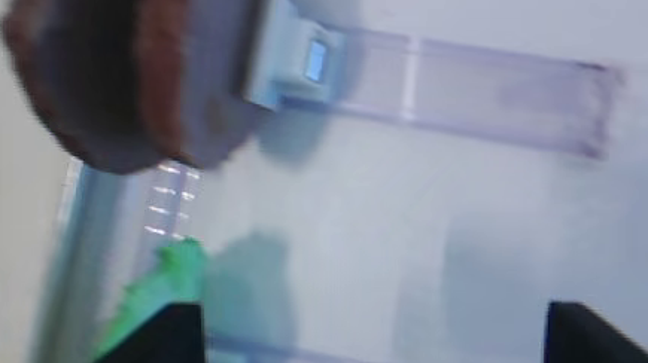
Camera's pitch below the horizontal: 79°
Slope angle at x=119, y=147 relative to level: 75°
